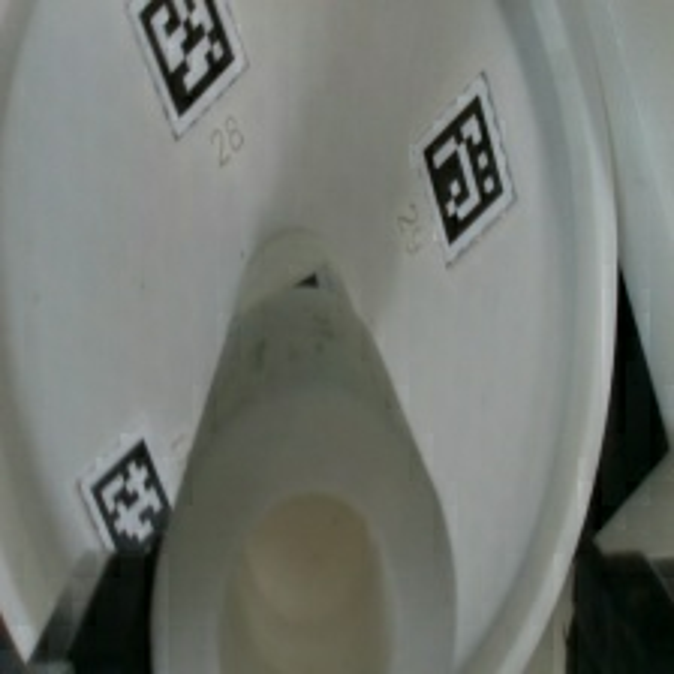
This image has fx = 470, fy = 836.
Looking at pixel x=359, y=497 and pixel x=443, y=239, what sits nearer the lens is pixel x=359, y=497.
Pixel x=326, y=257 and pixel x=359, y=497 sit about 4 inches from each other.
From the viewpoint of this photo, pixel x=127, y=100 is 6 inches away.
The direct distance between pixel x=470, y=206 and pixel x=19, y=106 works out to 5 inches.
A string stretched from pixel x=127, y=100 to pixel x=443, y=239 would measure 4 inches.
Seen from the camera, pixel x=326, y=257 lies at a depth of 6 inches.
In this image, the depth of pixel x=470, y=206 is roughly 6 inches.
